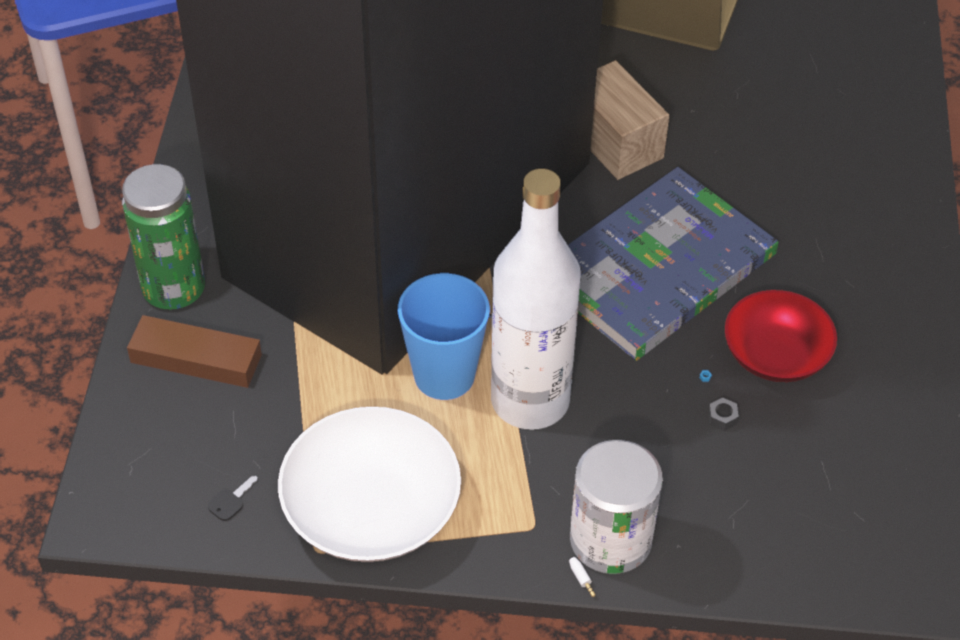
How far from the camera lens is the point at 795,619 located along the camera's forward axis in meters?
1.545

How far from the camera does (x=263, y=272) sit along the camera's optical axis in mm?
1717

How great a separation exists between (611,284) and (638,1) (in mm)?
371

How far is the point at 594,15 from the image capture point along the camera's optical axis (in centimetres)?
170.6

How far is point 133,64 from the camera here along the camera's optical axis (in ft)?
10.766

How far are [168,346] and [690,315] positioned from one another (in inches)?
20.15

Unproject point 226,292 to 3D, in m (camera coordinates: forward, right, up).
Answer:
(1.769, -0.254, 0.028)

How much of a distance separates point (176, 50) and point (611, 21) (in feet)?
4.895

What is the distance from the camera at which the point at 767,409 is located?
168.6cm

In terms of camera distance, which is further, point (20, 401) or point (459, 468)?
point (20, 401)

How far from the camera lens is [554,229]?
1487mm

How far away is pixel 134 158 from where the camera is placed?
10.274 feet

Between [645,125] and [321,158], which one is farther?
[645,125]

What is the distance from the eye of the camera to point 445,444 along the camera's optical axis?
1608 mm

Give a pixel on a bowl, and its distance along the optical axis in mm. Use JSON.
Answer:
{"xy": [780, 335], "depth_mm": 1737}

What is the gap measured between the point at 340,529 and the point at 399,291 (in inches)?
8.91

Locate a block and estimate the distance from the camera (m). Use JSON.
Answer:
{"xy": [194, 351], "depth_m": 1.693}

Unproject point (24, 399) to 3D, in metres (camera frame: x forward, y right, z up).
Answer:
(2.801, -0.724, -0.126)

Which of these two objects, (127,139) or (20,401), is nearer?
(20,401)
